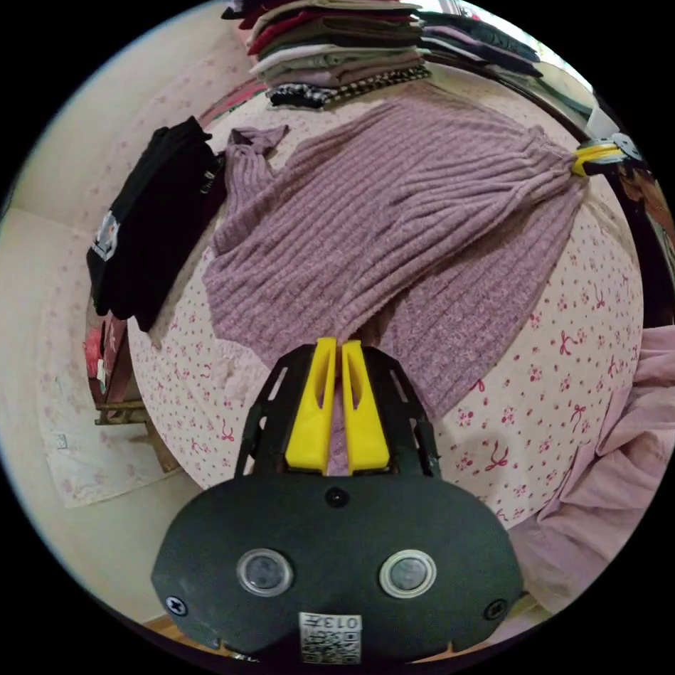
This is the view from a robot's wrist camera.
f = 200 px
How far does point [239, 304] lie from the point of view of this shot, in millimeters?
236
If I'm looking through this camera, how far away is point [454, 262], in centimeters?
17.2
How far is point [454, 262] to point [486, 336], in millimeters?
79
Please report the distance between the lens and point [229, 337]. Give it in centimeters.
22.9
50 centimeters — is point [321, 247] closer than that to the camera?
Yes
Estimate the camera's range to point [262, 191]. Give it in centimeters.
22.9
